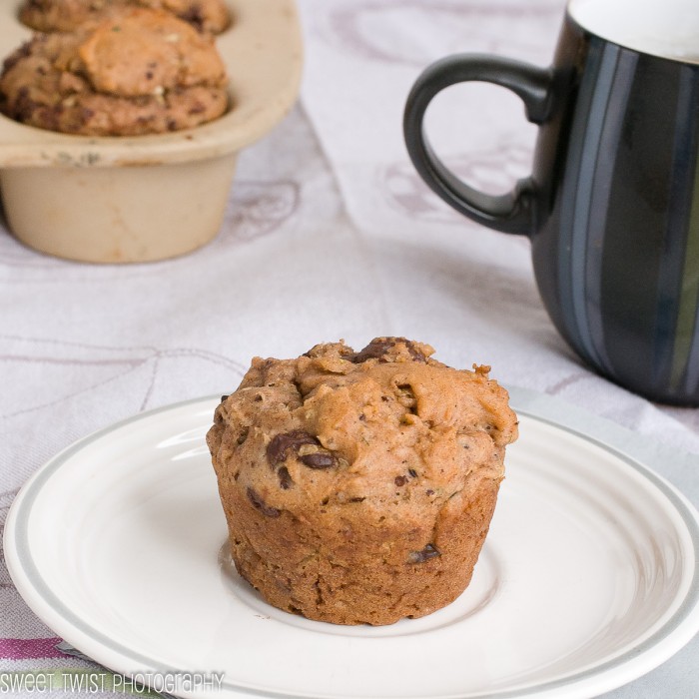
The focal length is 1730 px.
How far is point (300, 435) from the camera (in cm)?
39.7
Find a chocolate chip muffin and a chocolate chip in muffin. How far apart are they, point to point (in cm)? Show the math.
Chocolate chip muffin: at (359, 478), depth: about 39.2 cm
Chocolate chip in muffin: at (288, 444), depth: about 39.4 cm
Difference in the image plane: about 1.8 cm
Depth difference = 39.4 - 39.2 = 0.2 cm
Distance = sqrt(difference in the image plane^2 + depth difference^2) = sqrt(1.8^2 + 0.2^2) = 1.8 cm
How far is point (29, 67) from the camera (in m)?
0.599
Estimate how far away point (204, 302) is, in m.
0.592
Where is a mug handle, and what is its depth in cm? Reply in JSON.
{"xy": [439, 174], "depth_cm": 55.7}
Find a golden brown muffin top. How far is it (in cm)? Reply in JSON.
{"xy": [363, 427], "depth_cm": 39.8}
